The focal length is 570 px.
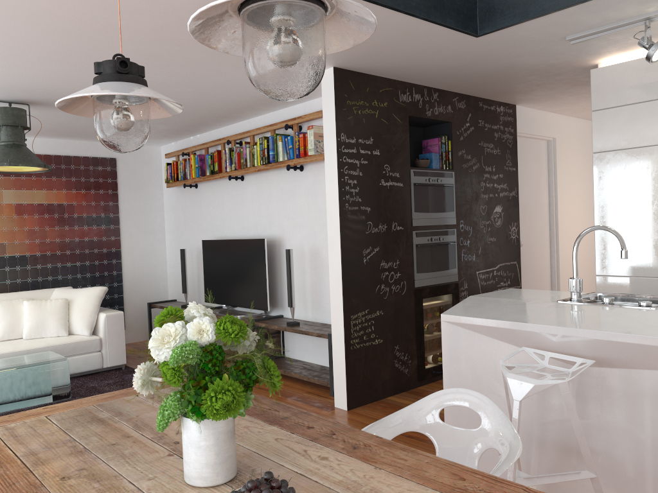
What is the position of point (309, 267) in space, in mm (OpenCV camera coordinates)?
(-182, 194, 5286)

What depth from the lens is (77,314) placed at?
18.2ft

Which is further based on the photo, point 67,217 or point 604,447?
point 67,217

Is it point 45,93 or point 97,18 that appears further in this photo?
point 45,93

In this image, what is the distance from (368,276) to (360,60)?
157cm

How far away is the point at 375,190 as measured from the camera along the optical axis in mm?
4378

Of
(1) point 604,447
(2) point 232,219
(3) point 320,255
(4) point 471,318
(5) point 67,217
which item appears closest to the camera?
(1) point 604,447

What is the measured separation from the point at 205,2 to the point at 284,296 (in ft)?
10.6

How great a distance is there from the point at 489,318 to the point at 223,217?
163 inches

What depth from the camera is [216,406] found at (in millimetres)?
1299

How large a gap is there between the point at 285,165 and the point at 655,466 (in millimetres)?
3756

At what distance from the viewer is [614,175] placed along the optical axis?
4.14 m

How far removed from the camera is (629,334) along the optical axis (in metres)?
2.29

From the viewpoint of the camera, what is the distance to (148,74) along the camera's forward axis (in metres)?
4.10

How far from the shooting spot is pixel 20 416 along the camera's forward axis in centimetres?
199

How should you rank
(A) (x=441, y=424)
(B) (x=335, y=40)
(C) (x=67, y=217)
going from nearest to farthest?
(B) (x=335, y=40) < (A) (x=441, y=424) < (C) (x=67, y=217)

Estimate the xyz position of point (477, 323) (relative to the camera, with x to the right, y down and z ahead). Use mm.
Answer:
(734, 381, 2824)

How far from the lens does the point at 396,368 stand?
14.9 feet

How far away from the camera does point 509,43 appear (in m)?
3.74

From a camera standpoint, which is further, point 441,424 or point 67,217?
point 67,217

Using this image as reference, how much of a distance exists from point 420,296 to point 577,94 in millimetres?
2519

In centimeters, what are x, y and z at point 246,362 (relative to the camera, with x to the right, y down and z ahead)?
(-20, 28, 139)

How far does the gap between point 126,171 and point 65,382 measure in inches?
128
